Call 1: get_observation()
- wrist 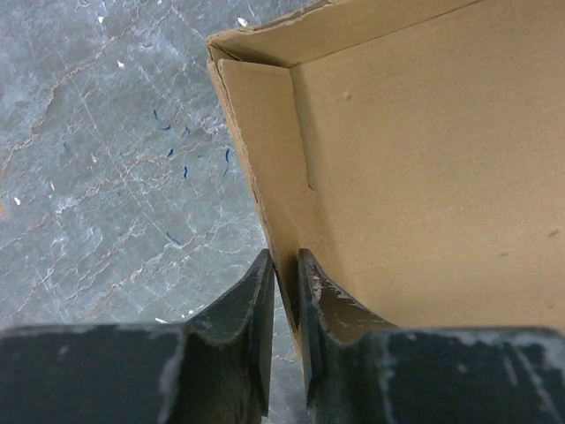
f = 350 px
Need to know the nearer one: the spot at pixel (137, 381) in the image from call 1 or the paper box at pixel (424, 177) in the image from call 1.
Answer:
The spot at pixel (137, 381) in the image from call 1.
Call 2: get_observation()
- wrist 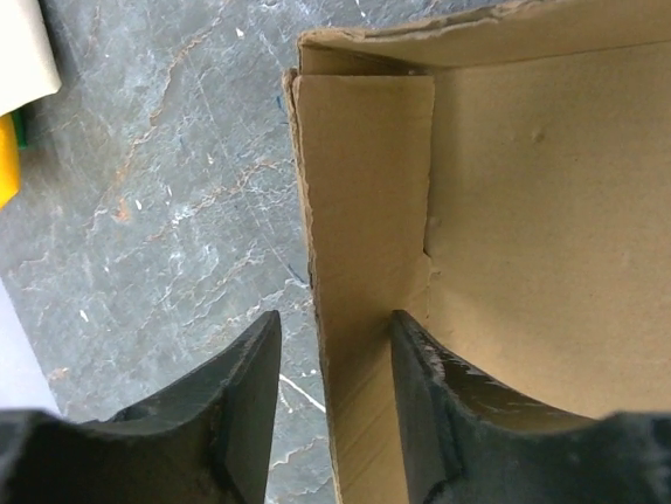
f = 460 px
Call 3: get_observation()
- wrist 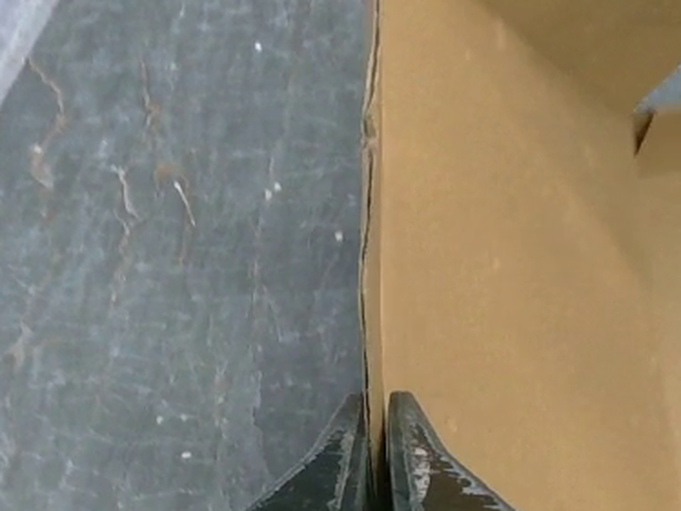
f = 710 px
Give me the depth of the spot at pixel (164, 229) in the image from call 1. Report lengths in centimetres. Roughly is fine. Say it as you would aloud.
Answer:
Twenty-one centimetres.
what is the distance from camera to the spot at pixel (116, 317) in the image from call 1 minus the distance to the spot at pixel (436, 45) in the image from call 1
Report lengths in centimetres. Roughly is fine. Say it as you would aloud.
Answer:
Nine centimetres.
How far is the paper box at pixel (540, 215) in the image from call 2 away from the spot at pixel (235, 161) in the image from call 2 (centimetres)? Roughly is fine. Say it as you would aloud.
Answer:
Thirteen centimetres.
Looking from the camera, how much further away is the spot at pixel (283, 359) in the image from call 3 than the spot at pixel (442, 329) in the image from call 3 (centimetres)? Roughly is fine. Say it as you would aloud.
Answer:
Twenty-one centimetres.
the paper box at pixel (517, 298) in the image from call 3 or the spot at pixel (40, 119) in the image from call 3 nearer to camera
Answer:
The paper box at pixel (517, 298) in the image from call 3.
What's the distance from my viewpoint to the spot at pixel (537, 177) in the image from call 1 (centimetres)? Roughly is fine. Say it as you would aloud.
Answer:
Fifteen centimetres.
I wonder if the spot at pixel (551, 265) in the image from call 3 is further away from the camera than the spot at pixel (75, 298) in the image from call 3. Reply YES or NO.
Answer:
NO.
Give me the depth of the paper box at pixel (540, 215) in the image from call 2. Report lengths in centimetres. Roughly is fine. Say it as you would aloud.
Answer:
Thirteen centimetres.
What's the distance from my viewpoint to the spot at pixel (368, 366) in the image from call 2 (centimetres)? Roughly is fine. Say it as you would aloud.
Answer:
Fourteen centimetres.
